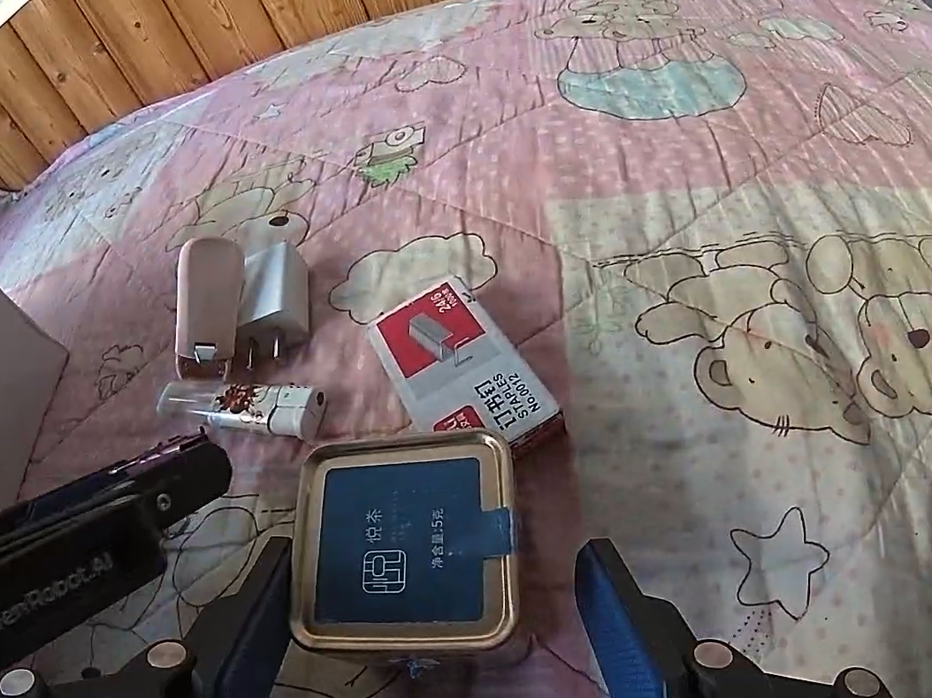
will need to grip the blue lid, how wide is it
47 mm
